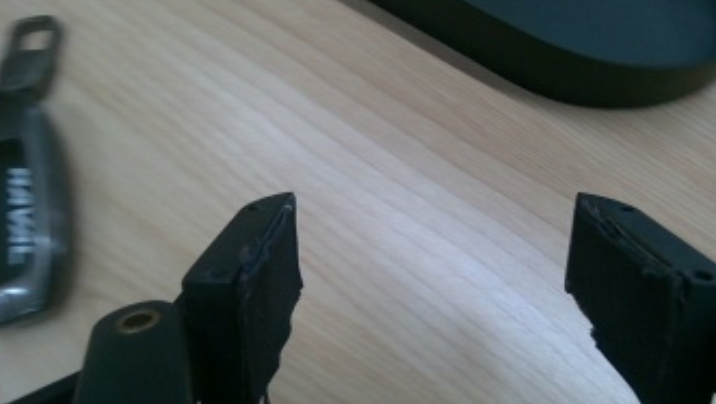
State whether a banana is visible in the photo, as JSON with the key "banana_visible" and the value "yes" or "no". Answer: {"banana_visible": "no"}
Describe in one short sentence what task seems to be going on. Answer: A gripper with open jaws is over a table, perhaps about to pick up the key fob and put it in the tray.
Along the viewing direction, how far away is point column 180, row 102 (mm)? Answer: approximately 203 mm
Depth order question: does point column 63, row 42 come after the fob at column 5, row 214 going away from the camera? Write 1 for yes and 0 for no. Answer: 1
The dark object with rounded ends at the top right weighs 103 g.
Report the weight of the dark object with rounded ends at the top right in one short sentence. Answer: It weighs 103 g.
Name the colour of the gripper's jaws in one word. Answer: Black
In this picture, how far from the camera is point column 349, row 402 (mm)? Answer: approximately 156 mm
